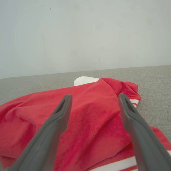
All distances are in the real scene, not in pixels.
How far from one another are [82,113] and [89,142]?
0.04 meters

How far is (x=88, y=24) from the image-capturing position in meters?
0.54

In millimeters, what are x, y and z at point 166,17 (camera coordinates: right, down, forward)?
(326, -276, 443)

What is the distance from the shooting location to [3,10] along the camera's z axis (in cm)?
61.3

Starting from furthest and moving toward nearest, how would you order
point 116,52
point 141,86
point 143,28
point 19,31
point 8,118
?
1. point 19,31
2. point 116,52
3. point 143,28
4. point 141,86
5. point 8,118

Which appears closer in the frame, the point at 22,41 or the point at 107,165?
the point at 107,165

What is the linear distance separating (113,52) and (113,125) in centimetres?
48.2

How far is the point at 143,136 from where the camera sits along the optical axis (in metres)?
0.06

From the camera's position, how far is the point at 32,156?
57 millimetres

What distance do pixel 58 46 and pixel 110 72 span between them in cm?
34.8

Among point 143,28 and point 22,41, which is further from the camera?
point 22,41

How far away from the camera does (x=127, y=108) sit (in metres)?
0.09

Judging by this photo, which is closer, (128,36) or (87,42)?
(128,36)

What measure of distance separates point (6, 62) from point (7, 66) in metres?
0.03

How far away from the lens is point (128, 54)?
0.55 meters

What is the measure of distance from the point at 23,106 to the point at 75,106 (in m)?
0.10

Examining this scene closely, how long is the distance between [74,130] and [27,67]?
0.69 meters

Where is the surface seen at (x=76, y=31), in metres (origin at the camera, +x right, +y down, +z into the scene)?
(-0.037, -0.250, 0.568)

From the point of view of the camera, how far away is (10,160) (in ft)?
0.58

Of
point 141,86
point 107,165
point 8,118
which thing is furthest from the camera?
point 141,86

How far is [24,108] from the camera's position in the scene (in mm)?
199

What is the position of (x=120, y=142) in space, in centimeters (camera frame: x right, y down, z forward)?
(4.2, 6.8, 13.2)

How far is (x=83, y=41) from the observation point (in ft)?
1.91
